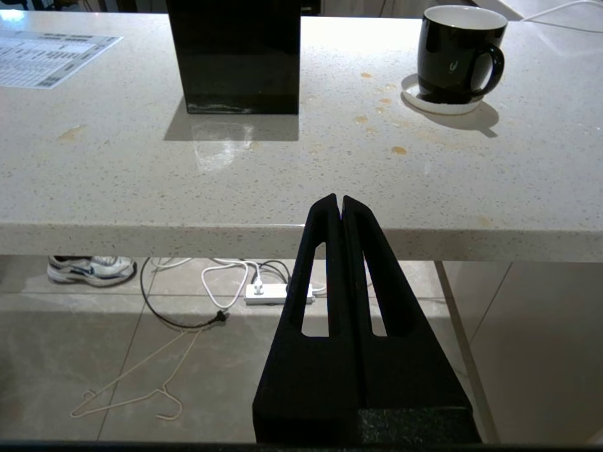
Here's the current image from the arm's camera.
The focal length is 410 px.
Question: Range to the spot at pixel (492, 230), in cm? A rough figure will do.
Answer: It's roughly 35 centimeters from the lens.

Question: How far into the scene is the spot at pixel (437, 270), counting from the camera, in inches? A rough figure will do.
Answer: Its depth is about 56 inches.

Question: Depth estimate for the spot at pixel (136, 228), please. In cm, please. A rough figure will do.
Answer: Estimated at 34 centimeters.

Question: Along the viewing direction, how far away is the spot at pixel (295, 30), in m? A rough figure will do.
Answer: Around 0.42 meters.

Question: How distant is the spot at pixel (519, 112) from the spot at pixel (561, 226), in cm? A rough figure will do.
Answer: They're about 21 centimeters apart.

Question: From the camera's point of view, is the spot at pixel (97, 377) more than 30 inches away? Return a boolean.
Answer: True

